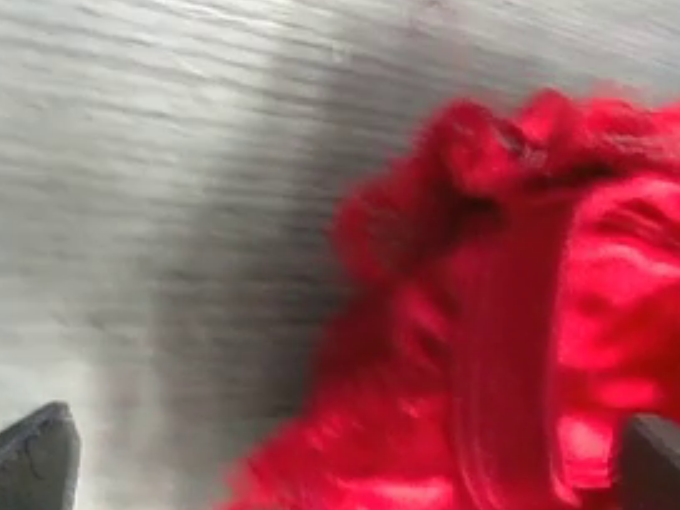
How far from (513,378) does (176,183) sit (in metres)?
0.069

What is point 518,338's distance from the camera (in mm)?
161

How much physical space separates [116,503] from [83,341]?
0.034 metres

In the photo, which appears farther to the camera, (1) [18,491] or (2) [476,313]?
(2) [476,313]

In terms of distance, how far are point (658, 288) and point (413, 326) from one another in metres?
0.052

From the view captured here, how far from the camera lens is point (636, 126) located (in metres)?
0.180

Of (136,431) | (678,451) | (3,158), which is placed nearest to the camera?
(678,451)

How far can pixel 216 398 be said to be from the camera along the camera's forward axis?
194 millimetres

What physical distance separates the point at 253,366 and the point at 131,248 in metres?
0.038

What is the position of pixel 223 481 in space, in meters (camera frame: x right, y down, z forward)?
(-0.024, 0.046, 0.200)

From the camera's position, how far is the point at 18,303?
0.165 metres

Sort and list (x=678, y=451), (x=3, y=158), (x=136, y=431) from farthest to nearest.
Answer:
1. (x=136, y=431)
2. (x=3, y=158)
3. (x=678, y=451)

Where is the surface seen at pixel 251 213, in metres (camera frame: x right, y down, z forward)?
(-0.017, -0.008, 0.189)

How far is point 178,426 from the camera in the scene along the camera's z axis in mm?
191

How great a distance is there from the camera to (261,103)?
18.4cm

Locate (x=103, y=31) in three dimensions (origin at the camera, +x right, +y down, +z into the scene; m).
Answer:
(-0.038, -0.036, 0.163)

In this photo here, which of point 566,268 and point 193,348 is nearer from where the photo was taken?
point 566,268

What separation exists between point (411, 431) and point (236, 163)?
2.32 inches

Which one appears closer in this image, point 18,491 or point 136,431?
point 18,491

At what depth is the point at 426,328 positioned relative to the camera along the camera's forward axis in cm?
17.2

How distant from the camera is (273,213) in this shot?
192mm

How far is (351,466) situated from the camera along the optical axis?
16.5cm
